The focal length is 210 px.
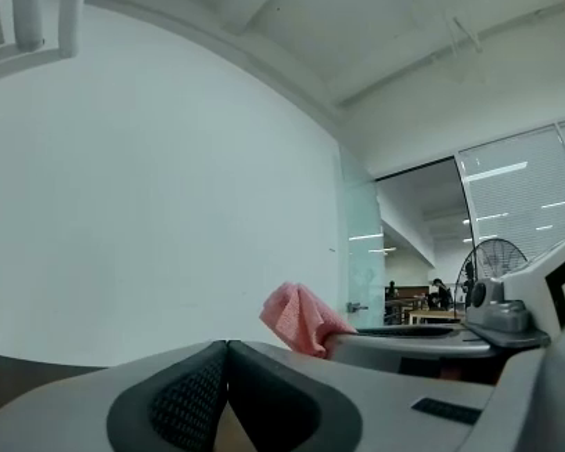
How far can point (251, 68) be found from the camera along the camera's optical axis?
1727mm

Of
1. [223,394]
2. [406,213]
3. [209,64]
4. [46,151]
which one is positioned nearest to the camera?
[223,394]

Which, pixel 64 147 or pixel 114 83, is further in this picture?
pixel 114 83

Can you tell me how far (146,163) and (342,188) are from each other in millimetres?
1713

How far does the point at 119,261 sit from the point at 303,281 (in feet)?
3.45

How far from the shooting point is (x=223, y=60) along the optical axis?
1.27 m

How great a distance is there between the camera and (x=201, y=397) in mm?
69

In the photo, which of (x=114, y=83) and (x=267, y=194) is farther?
(x=267, y=194)

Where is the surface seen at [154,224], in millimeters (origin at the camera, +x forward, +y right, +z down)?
(731, -506, -12)

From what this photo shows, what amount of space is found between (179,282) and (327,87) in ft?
10.48

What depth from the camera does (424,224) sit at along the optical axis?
166.50 inches

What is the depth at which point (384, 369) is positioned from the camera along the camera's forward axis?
0.336 feet

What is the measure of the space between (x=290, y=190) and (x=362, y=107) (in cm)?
227.3

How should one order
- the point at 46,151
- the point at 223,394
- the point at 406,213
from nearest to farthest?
1. the point at 223,394
2. the point at 46,151
3. the point at 406,213

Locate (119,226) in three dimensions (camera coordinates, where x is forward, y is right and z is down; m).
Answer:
(0.628, -0.599, -0.009)

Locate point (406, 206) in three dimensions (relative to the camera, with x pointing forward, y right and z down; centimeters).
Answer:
(381.0, 230.4, -37.4)

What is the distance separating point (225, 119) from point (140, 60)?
0.59 metres

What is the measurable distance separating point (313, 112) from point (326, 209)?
1.19m

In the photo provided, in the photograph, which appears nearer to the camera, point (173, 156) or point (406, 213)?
point (173, 156)

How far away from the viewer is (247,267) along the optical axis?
1030 millimetres

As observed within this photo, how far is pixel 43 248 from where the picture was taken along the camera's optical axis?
41.1 centimetres

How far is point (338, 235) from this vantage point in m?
1.77

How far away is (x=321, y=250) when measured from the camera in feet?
5.07
